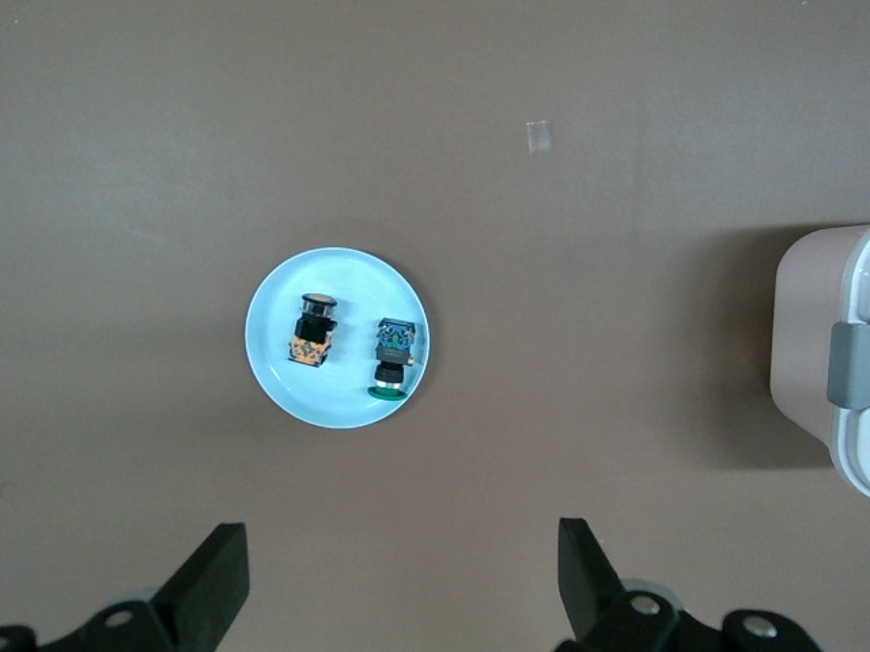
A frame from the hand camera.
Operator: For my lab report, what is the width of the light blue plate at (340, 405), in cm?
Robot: Maybe 18.5 cm.
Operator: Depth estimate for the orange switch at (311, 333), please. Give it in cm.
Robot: It's about 51.0 cm away.
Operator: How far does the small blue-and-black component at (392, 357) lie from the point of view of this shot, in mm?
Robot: Depth: 512 mm.
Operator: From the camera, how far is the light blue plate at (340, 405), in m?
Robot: 0.550 m.
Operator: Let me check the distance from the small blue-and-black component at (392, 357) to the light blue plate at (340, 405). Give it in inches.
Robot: roughly 3.4 in
